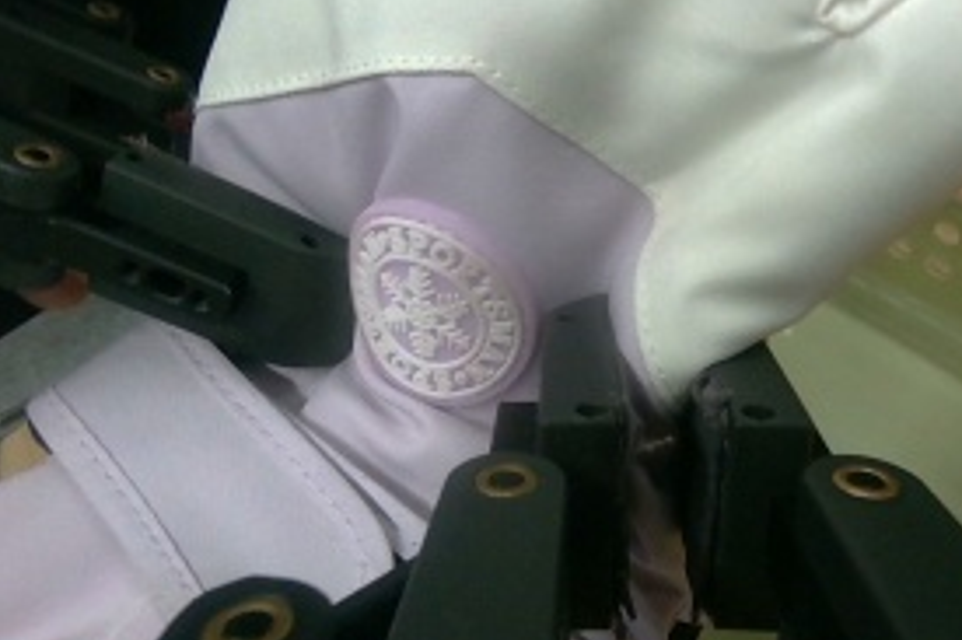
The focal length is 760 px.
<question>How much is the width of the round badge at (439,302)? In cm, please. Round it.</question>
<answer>3 cm</answer>
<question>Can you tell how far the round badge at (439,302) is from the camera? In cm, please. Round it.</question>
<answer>10 cm</answer>
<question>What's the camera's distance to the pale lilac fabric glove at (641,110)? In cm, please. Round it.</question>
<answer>9 cm</answer>
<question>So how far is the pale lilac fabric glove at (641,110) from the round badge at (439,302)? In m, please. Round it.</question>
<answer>0.03 m</answer>
